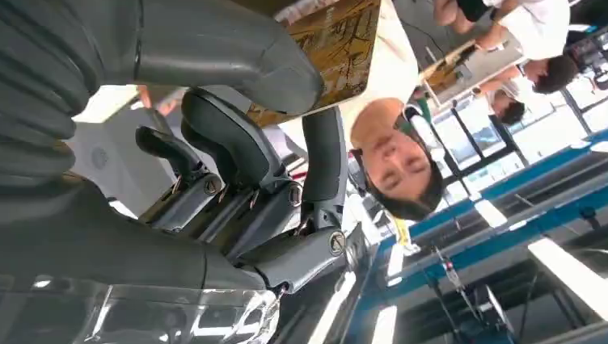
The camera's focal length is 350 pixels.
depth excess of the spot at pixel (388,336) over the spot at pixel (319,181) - 2.95 meters
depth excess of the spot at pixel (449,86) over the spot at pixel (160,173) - 1.28 meters
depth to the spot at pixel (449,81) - 2.90 meters
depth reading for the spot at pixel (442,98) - 2.94 meters
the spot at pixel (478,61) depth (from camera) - 2.73 meters
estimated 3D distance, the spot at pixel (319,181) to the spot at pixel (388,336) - 3.37 meters
